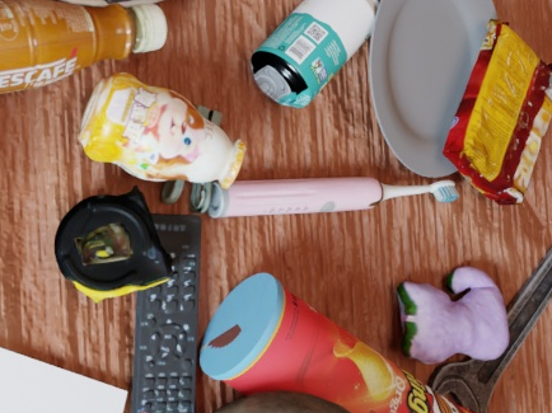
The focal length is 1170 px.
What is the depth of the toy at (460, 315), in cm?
91.3
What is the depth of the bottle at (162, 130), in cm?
78.2
